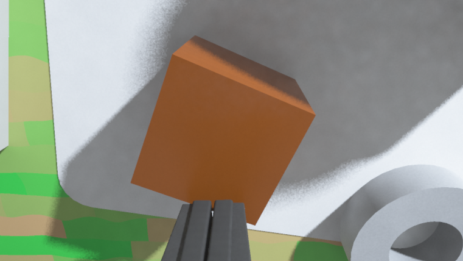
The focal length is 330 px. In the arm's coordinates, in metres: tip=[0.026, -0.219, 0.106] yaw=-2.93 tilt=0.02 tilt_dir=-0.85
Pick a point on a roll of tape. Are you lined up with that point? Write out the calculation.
Roll of tape: at (410, 207)
Where the gripper would land: (223, 163)
Gap right in the image: about 0.078 m
Gap up in the image: about -0.011 m
Image right, in the arm's axes = (cos(yaw), sin(yaw)) = (cos(-2.93), sin(-2.93)) = (-0.978, -0.210)
Image up, in the arm's axes = (-sin(yaw), cos(yaw)) = (0.210, -0.978)
Move = gap right * image right + gap up * image up = 0.078 * (-0.978, -0.210) + (-0.011) * (0.210, -0.978) = (-0.079, -0.006) m
Target = tip + move = (0.026, -0.219) + (-0.079, -0.006) = (-0.053, -0.225) m
Distance to move = sqrt((-0.079)^2 + (-0.006)^2) = 0.079 m
Lined up (within 0.02 m)? 0.079 >= 0.02, so no
